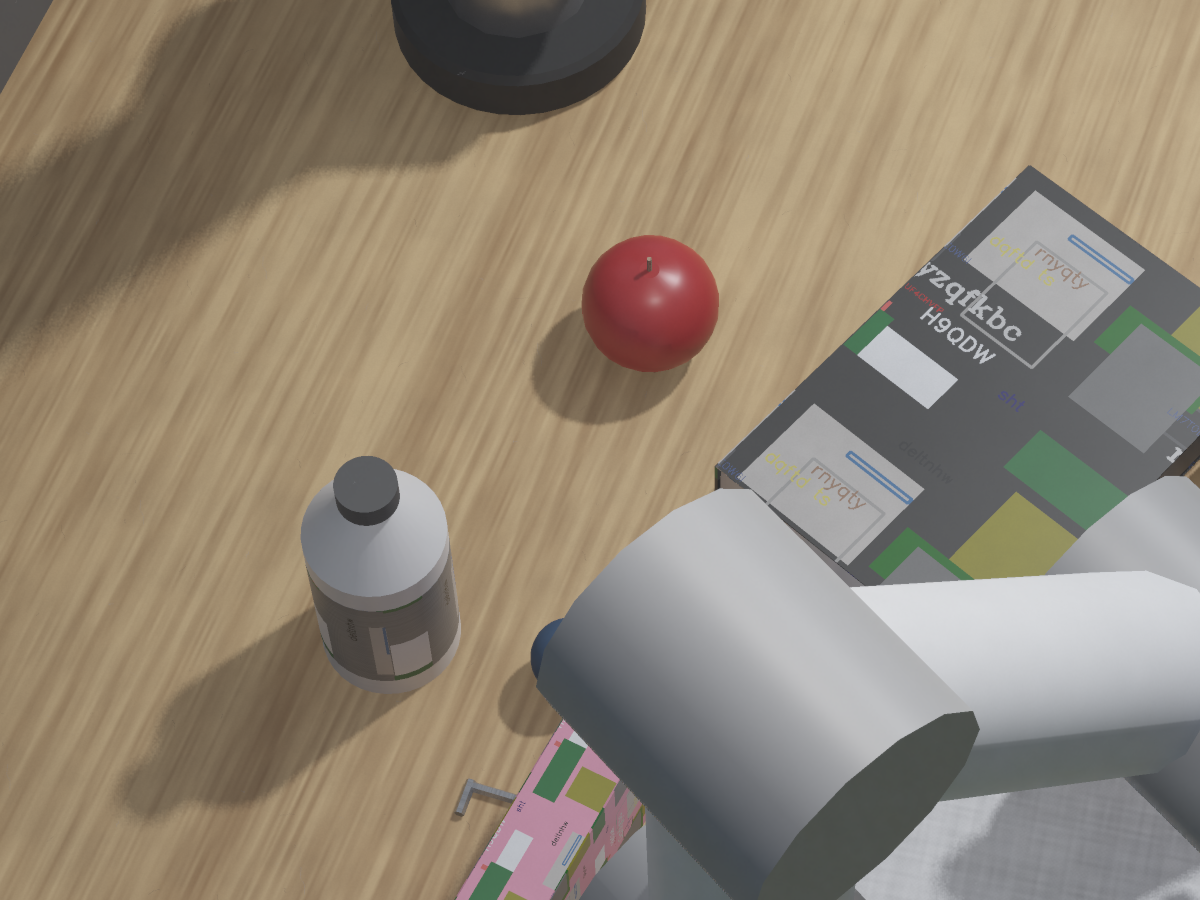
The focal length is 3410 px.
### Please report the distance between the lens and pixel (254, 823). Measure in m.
1.66

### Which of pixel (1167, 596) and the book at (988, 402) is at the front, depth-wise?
pixel (1167, 596)

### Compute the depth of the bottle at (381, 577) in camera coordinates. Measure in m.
1.59

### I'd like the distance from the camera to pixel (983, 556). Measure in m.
1.68

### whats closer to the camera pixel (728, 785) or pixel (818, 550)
pixel (728, 785)

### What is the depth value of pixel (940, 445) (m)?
1.71

